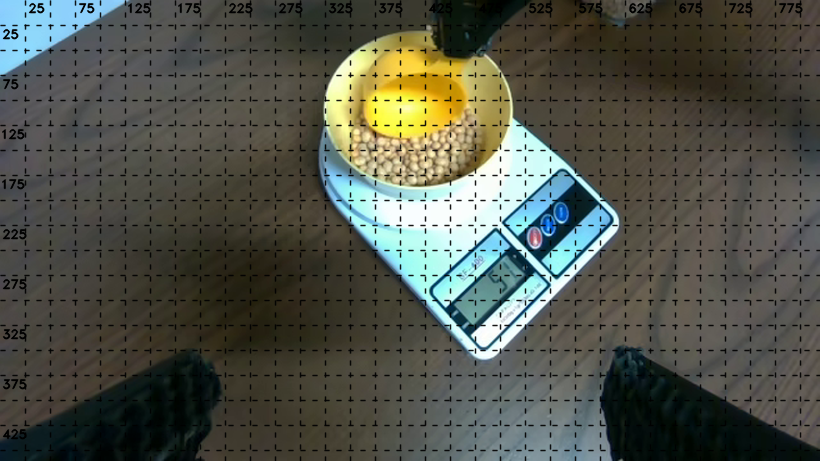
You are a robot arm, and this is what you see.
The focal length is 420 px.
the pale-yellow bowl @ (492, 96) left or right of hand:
right
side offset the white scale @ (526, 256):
right 3.1 inches
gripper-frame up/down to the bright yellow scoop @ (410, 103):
up 1.2 inches
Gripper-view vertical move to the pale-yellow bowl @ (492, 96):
up
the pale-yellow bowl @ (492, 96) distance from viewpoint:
11.2 inches
